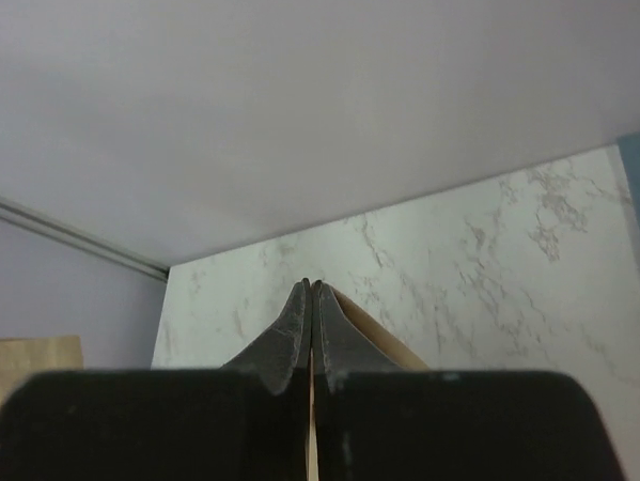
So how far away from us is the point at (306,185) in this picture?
63.0 centimetres

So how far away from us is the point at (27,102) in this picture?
49.5 centimetres

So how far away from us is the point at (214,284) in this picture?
82.2 centimetres

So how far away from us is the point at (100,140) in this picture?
55.5 centimetres

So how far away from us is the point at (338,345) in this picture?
9.1 centimetres

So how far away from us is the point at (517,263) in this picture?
52.3 centimetres

